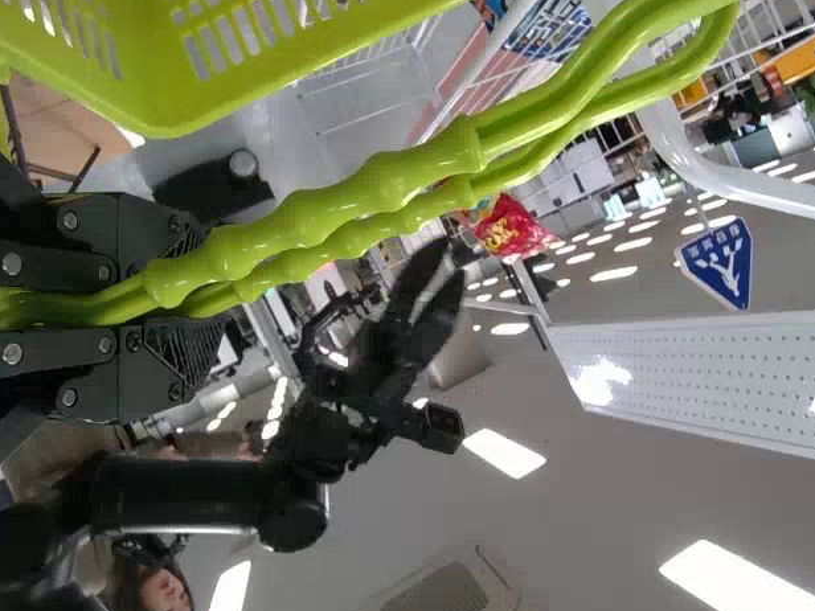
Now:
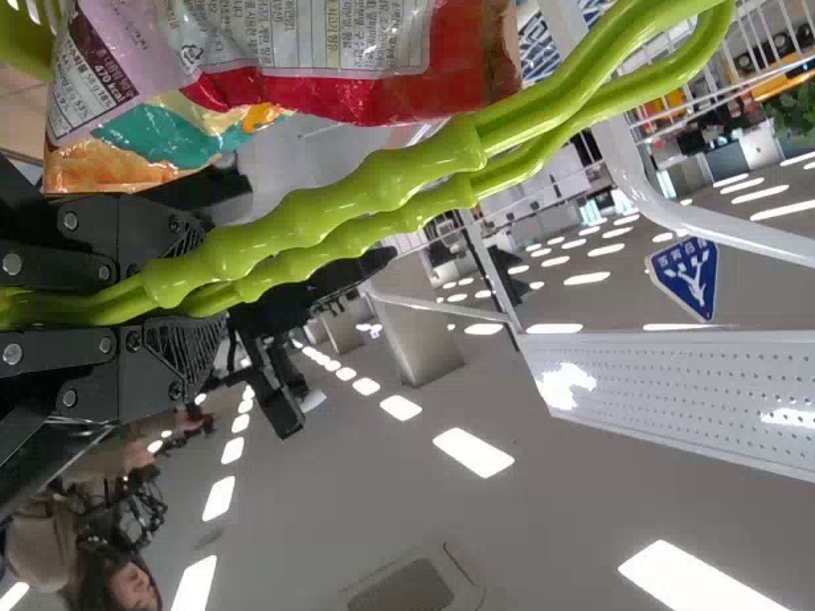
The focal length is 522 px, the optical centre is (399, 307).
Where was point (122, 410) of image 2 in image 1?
on the gripper
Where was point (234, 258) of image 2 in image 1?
moved
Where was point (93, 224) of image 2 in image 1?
on the gripper
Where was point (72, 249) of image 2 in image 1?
on the gripper
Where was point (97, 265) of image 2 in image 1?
on the gripper
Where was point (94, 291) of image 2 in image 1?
on the gripper
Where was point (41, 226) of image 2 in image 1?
on the gripper
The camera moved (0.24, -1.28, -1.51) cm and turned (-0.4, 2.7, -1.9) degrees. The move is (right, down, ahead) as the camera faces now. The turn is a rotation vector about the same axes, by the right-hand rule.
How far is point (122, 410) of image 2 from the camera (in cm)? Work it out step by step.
Match in image 1: it moves with the camera, so can't triangulate
Depth ≈ 14.3 cm
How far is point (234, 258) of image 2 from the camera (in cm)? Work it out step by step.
Match in image 1: it moved, so can't triangulate
Depth ≈ 13.8 cm
